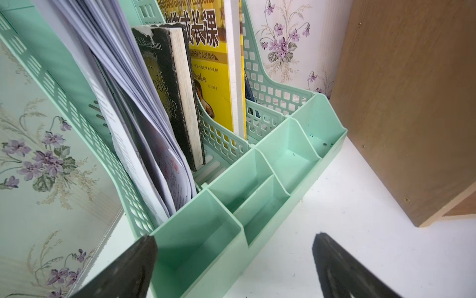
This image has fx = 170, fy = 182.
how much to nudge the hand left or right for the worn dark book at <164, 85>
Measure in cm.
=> 10.9 cm left
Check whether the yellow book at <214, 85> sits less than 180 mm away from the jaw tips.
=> no
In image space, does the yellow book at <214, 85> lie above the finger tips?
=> yes
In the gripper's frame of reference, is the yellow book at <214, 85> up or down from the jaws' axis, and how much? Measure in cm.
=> 4.6 cm up
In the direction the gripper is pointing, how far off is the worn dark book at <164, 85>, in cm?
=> 21.1 cm
